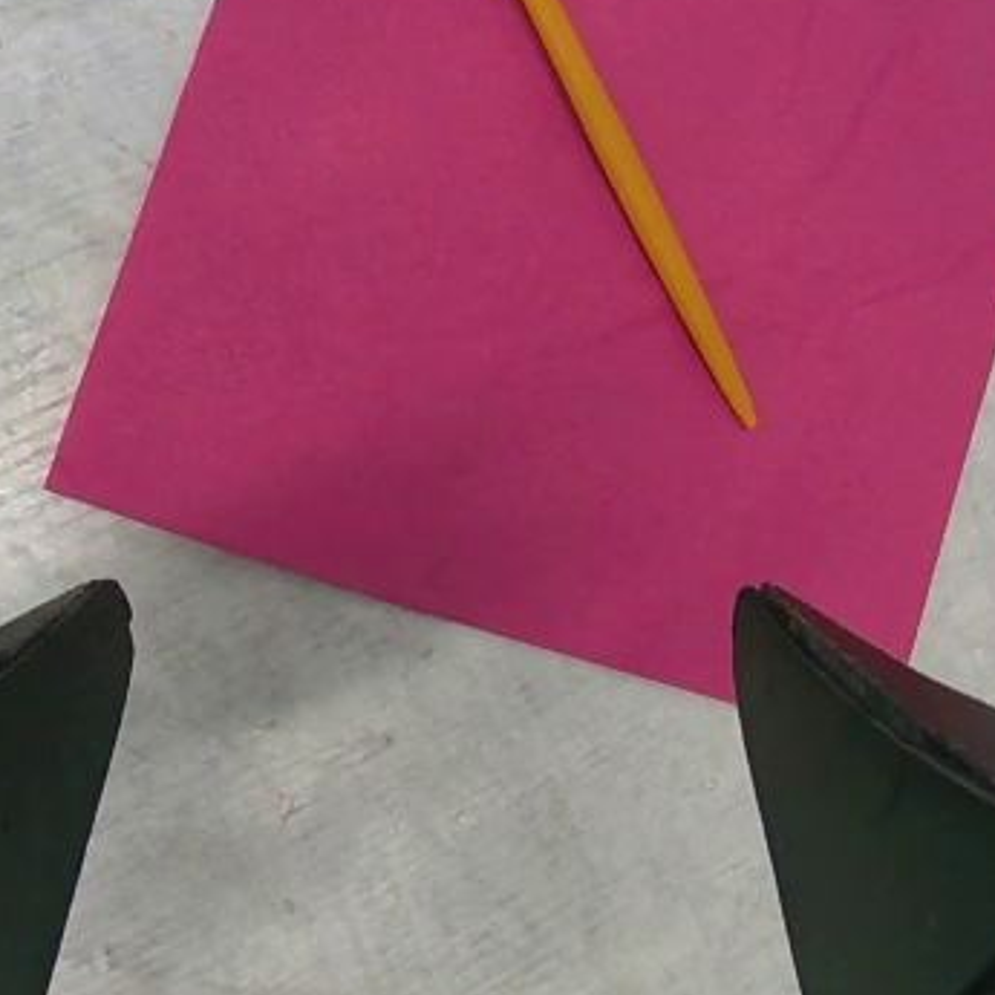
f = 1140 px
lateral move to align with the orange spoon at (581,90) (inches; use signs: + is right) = 1.1
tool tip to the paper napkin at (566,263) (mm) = 127
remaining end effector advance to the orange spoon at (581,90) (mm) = 144
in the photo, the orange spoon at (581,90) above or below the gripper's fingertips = above
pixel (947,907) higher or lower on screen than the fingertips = lower
